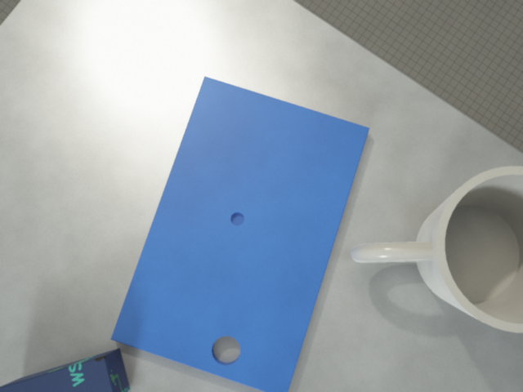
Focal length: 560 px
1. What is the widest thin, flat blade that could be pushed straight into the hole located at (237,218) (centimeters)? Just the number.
0.9
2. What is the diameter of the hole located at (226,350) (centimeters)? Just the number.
1.7
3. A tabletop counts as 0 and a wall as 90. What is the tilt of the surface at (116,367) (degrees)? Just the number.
90
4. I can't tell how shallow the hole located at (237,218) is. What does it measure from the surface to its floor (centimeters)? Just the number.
0.3
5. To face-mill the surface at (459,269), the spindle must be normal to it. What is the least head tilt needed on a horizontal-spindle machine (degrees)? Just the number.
90
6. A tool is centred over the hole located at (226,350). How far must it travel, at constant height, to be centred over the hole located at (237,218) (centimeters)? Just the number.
8.1
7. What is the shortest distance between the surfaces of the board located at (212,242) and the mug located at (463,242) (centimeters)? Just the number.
1.9
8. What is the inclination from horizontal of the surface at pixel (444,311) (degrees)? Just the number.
0
